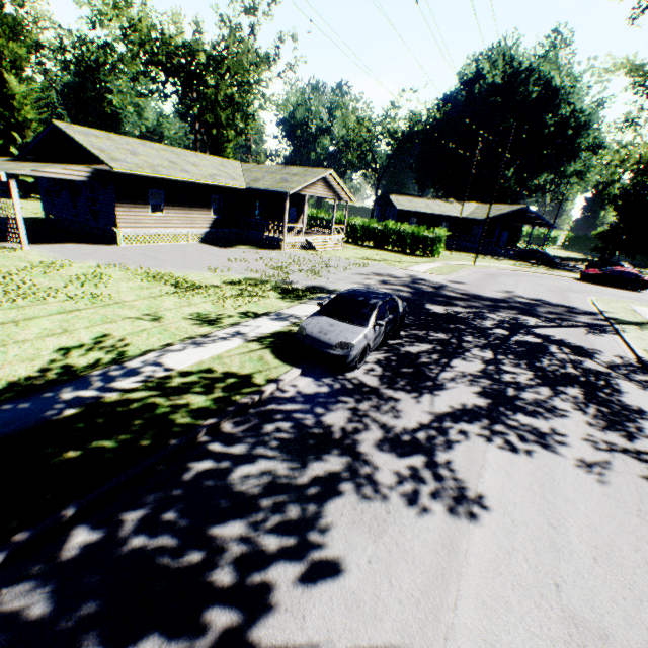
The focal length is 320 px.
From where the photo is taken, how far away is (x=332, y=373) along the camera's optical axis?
8.51 m

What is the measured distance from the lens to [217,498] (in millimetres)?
4660

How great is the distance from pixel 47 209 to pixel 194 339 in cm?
2442

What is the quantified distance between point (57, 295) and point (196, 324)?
5422 mm

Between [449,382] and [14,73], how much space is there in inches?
2110

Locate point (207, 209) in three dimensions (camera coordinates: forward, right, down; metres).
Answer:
(24.81, -8.96, -8.80)

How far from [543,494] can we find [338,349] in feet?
15.9

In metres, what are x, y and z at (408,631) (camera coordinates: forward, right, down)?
(3.45, 0.90, 3.27)

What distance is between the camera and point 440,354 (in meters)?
10.4

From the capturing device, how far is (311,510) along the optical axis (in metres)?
4.65

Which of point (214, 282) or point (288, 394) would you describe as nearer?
point (288, 394)

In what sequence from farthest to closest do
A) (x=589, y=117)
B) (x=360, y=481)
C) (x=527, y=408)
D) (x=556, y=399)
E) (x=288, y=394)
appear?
(x=589, y=117)
(x=556, y=399)
(x=527, y=408)
(x=288, y=394)
(x=360, y=481)

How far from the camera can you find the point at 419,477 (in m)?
5.48

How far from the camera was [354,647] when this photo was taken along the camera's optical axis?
3.27 m

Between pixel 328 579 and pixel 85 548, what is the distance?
291cm

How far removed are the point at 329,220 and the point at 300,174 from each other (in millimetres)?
11610

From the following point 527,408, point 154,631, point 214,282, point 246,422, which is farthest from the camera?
point 214,282

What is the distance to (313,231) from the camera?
35.2 meters

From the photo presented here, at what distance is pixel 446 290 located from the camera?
1967 cm

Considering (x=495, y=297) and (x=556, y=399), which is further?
(x=495, y=297)

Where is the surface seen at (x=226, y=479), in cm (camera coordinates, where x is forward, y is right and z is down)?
(499, -151, 239)

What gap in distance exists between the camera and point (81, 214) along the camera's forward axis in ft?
71.3

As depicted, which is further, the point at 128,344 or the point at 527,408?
the point at 128,344
